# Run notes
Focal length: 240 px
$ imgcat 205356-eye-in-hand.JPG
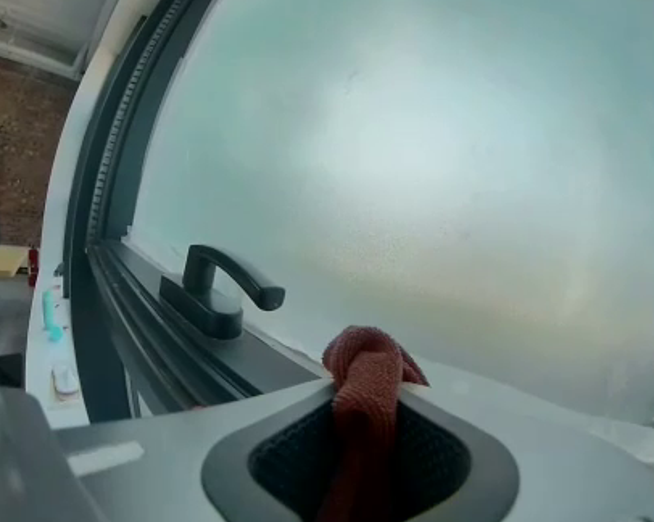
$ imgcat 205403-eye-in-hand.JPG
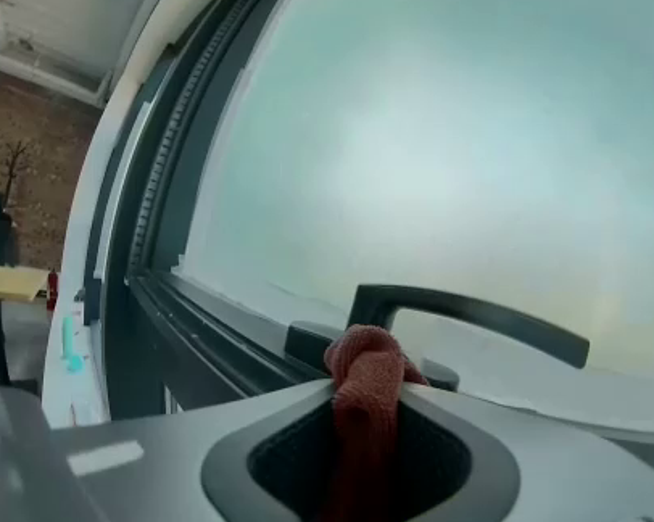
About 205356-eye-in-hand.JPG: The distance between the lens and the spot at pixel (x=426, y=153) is 13.0 centimeters.
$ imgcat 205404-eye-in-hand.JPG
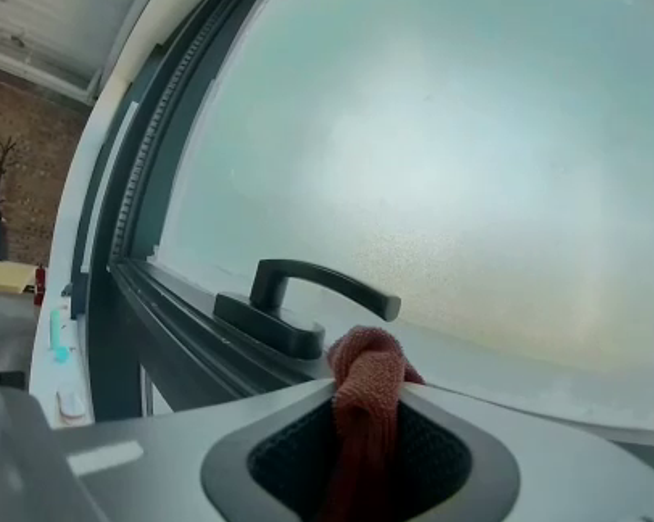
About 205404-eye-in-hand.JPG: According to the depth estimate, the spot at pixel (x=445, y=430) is 5.7 centimeters from the camera.
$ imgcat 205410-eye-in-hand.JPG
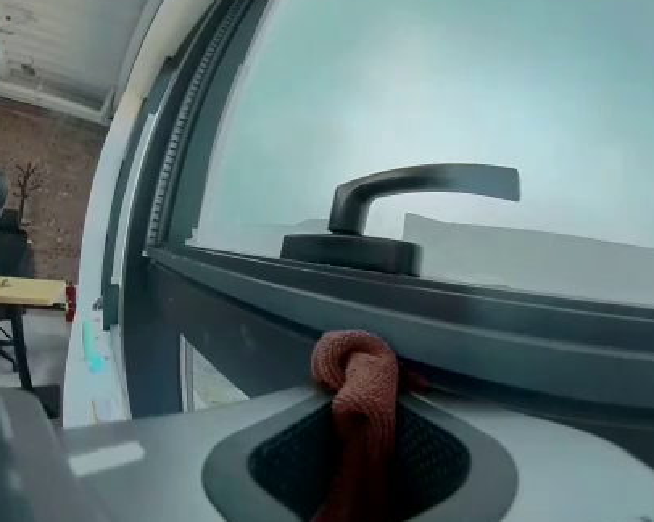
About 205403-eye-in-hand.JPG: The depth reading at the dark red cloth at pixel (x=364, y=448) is 7.6 centimeters.
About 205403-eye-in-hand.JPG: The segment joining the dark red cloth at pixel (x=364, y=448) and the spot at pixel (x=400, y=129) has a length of 21.3 centimeters.
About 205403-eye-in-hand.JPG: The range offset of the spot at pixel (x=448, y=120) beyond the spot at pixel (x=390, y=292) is 2.5 centimeters.
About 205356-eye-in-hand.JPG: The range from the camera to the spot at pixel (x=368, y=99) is 15.4 centimeters.
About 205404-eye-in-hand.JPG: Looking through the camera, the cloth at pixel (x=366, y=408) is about 7.6 centimeters away.
